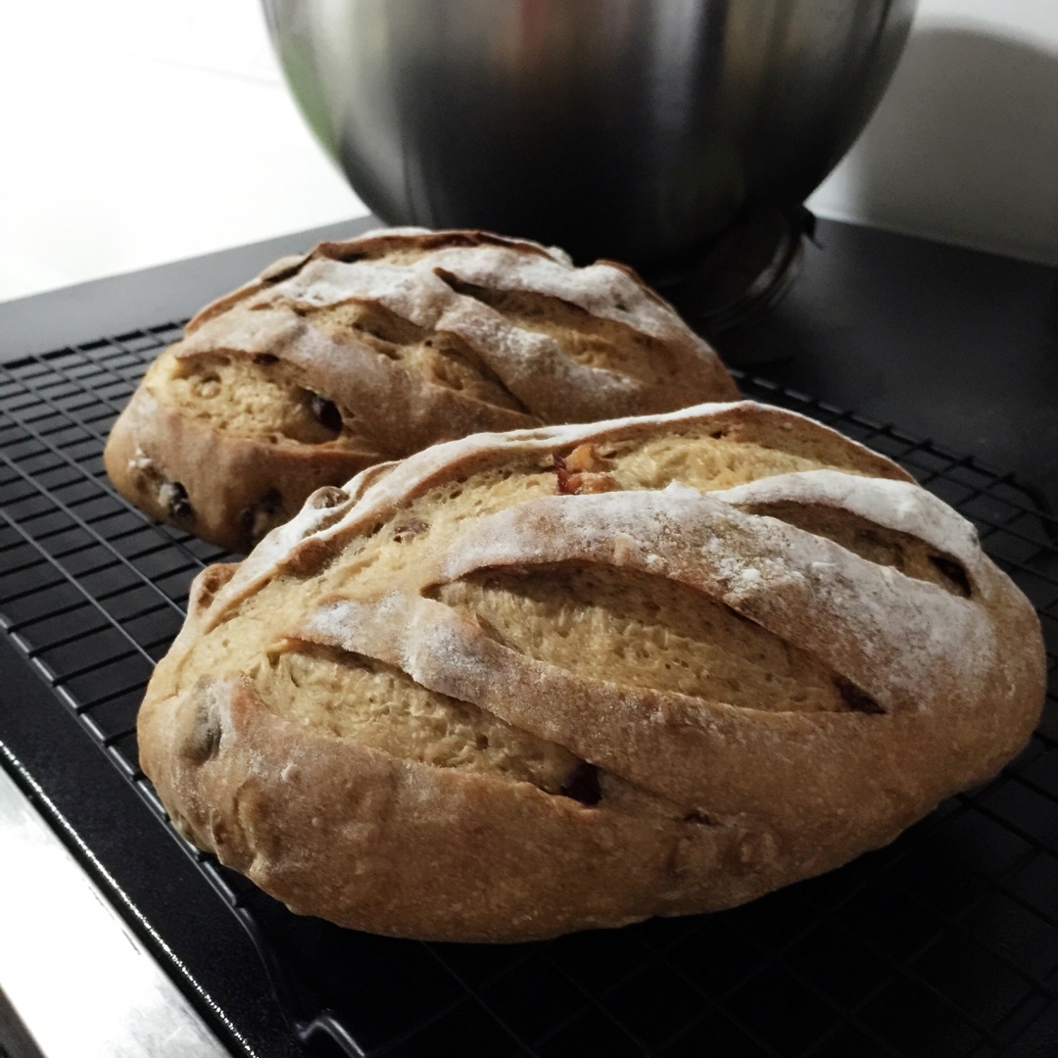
Prompt: Give an estimate of the distance between the crusty bread loaf near [591, 675] and the spot at pixel [1044, 885]. [centimeters]
Response: around 11.8 cm

Prompt: Is the spot at pixel [910, 603] less than 30 cm away from where the picture was taken? Reply YES or NO.
Response: NO

Prompt: How much distance lies between the spot at pixel [596, 811] and the spot at pixel [910, 603], point to point? [centimeters]
Response: around 9.0 cm

Prompt: What's the distance from my viewpoint to the crusty bread loaf near [591, 675]? [centimeters]
Response: around 37.7 cm

Prompt: Tell me how far into the scene the spot at pixel [1044, 885] sits, measured from the camera. [centimeters]
Response: around 39.3 cm

